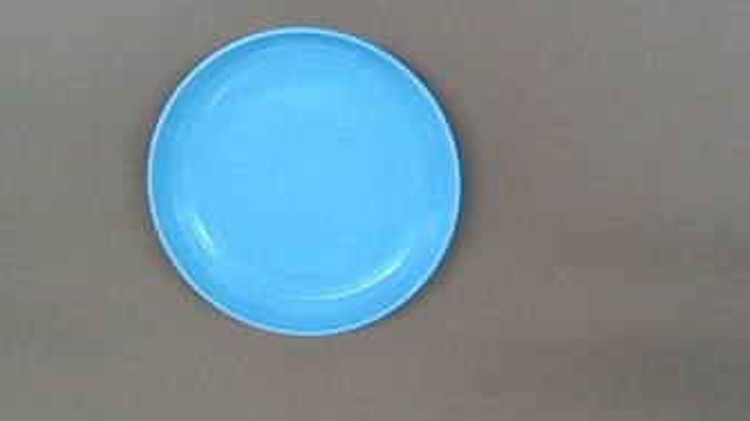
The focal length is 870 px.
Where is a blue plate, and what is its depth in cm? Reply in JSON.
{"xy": [305, 178], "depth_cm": 56.5}
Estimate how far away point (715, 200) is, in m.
0.565
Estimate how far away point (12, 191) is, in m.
0.575
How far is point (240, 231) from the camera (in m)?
0.572
